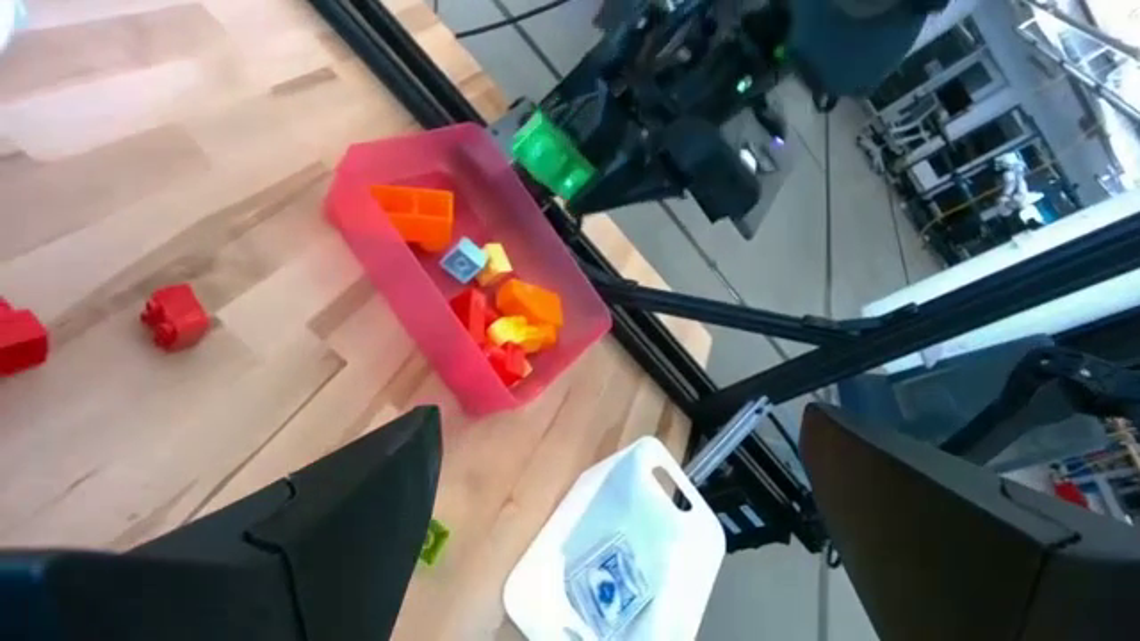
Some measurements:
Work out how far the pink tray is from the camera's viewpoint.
606 millimeters
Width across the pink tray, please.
260 millimeters
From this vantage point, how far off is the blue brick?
547 millimeters
